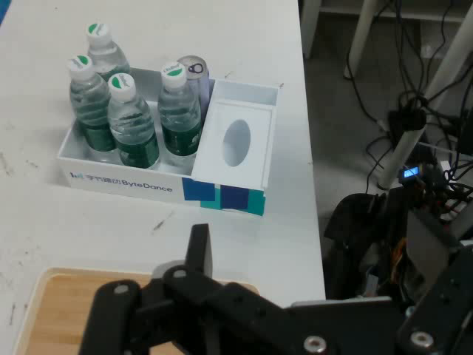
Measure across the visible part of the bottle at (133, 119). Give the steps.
Real span ≈ 5.5 cm
Edges: (111, 127), (150, 114)
Span in pixels = sqrt((150 - 111)^2 + (127 - 114)^2) = 41 px
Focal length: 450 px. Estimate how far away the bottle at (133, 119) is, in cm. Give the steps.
Depth = focal length * real span / span in pixels = 450 * 5.5 / 41 = 60.4 cm
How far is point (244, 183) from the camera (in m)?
0.623
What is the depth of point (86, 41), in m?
0.877
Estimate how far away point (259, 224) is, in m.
0.673
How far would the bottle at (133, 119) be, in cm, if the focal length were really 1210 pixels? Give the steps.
Depth = focal length * real span / span in pixels = 1210 * 5.5 / 41 = 162.3 cm
